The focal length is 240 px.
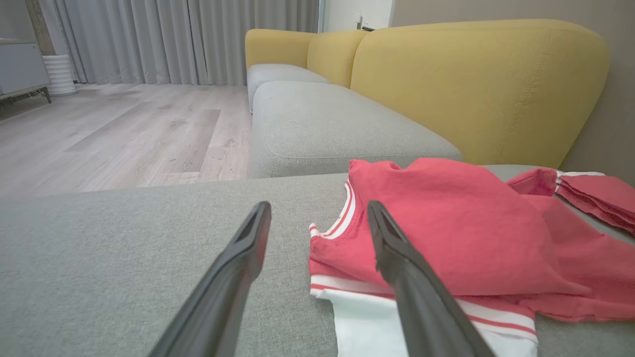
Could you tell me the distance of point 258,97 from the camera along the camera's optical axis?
1178 millimetres

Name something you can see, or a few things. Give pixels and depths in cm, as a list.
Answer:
- garment (446, 233): 19.0 cm

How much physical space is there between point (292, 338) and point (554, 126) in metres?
0.84

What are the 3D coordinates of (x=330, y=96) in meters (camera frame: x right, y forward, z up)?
(0.058, 1.016, 0.389)

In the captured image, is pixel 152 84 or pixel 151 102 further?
pixel 152 84

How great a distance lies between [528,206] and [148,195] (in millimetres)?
412

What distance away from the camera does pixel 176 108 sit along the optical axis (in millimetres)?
2034

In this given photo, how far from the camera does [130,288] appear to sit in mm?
180

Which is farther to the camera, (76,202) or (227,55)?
(227,55)

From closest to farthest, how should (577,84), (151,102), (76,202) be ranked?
(76,202), (577,84), (151,102)

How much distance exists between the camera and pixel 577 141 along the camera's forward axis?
2.245ft

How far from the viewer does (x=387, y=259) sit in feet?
0.27

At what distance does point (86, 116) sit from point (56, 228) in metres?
2.13

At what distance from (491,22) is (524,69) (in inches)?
9.20

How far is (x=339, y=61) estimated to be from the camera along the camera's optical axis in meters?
1.64

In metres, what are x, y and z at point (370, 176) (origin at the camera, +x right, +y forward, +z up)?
(0.056, 0.255, 0.013)

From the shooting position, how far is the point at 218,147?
4.552 feet

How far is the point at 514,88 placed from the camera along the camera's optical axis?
0.59 meters
